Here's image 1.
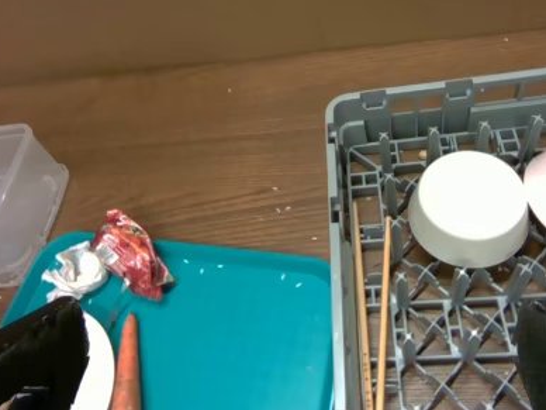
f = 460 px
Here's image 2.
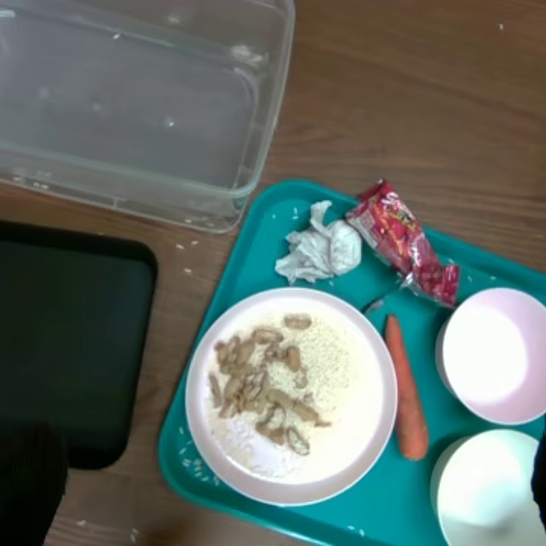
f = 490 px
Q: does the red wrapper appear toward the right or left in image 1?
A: left
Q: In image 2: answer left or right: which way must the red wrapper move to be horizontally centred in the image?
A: left
